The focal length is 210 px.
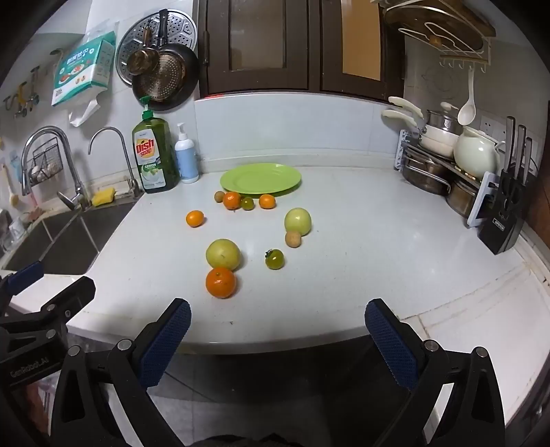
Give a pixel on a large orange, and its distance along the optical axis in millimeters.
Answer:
(221, 282), 263 millimeters

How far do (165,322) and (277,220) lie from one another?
0.365 meters

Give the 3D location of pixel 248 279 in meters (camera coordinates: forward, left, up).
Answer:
(0.309, 0.044, -0.063)

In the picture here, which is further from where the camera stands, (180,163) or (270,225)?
(180,163)

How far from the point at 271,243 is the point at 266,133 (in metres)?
0.431

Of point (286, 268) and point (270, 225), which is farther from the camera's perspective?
point (270, 225)

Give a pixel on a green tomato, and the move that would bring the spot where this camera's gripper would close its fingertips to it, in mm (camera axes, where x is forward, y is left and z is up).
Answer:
[275, 259], offset (184, 5, 3)

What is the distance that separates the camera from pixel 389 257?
0.341m

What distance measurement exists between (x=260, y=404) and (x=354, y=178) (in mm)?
941

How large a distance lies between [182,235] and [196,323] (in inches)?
8.20

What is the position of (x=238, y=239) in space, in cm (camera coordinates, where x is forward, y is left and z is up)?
(38.4, 7.2, -0.6)

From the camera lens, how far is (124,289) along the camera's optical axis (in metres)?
0.280

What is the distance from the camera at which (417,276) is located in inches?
11.81

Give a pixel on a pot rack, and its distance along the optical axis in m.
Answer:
(443, 164), 0.468 m

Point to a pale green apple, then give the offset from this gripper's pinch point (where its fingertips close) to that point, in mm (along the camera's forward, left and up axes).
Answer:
[223, 254], offset (166, 79, 11)

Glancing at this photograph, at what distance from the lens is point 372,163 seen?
71.0cm

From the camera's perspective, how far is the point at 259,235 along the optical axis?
0.394m

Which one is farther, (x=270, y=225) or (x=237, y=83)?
(x=237, y=83)

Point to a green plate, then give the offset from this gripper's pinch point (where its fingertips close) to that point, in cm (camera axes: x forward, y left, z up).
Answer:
(260, 179), offset (46.7, 5.0, 20.2)

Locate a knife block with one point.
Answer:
(505,213)

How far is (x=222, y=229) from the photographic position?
0.411 meters

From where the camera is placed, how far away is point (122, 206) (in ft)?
1.866

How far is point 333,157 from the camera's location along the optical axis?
0.690m
